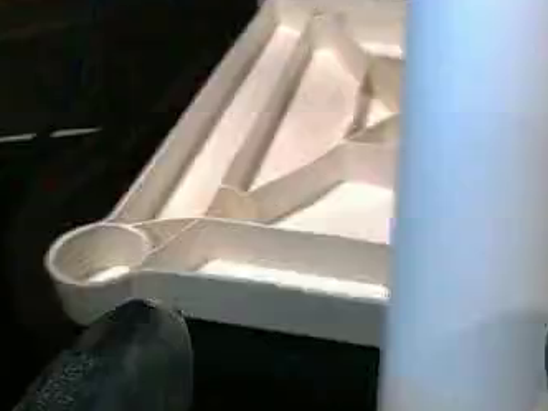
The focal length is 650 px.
<question>Please report the distance between the lens and pixel (256, 98).</question>
<answer>approx. 558 millimetres</answer>
<question>Any idea how far pixel (339, 4) is from pixel (256, 98)?</question>
<answer>approx. 197 millimetres</answer>
<question>What is the range offset of pixel (383, 147) behind pixel (491, 301)?</question>
<answer>approx. 359 millimetres</answer>
<question>Which is farther out, pixel (231, 255) or pixel (281, 136)?</question>
<answer>pixel (281, 136)</answer>
<question>What's the z-distance of pixel (339, 4) from the camera?</question>
<answer>approx. 693 millimetres</answer>
<question>Checking: how far is pixel (321, 278) from my camera right now?</question>
<answer>approx. 378 millimetres</answer>
